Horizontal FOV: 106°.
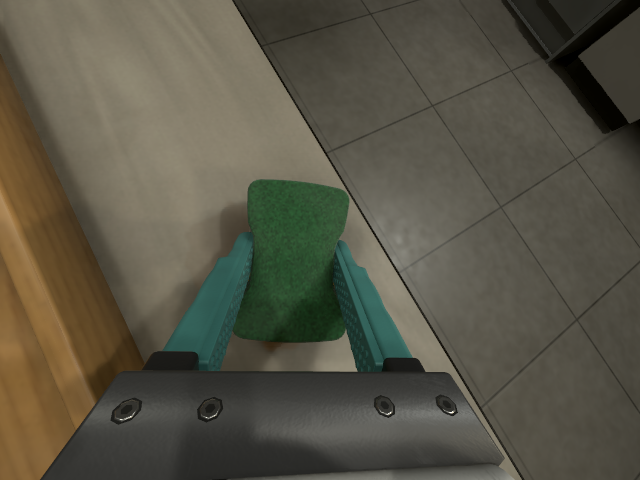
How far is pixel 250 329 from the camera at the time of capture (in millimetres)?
130

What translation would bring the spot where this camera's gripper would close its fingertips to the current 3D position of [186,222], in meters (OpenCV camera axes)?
(-0.074, -0.017, 0.000)

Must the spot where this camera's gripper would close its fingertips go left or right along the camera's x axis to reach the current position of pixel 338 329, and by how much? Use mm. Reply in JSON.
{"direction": "right", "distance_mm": 29}

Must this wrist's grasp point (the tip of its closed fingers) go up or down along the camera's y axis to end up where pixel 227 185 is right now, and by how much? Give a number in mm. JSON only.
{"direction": "up", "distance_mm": 45}

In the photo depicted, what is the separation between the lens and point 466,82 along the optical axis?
1.278 meters

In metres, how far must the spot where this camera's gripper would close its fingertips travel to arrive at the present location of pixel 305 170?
0.064

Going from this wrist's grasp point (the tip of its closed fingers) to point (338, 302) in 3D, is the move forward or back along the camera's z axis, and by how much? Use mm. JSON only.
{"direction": "back", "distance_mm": 26}

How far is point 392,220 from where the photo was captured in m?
1.039

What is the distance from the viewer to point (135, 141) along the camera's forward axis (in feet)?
0.568

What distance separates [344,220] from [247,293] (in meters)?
0.073

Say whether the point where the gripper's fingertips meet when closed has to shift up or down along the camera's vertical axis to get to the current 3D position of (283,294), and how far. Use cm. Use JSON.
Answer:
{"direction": "down", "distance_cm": 2.6}

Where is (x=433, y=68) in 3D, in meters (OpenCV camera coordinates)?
(0.595, -0.898, 1.260)

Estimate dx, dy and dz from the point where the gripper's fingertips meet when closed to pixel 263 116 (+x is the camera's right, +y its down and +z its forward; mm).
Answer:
(-27, -104, 27)

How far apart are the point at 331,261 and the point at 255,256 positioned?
0.148 feet

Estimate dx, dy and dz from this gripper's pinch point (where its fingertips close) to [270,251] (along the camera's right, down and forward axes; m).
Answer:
(-0.011, 0.002, -0.026)

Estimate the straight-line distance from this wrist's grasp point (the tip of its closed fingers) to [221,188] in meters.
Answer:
0.069

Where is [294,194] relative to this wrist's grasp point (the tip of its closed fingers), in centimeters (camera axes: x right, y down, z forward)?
(0.2, -3.3, -1.7)

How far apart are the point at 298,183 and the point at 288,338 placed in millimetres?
92

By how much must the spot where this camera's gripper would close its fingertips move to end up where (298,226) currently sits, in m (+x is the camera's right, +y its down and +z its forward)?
(0.005, -0.013, -0.021)

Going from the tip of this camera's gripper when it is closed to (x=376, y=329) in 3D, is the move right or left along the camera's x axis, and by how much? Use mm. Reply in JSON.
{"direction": "right", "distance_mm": 39}
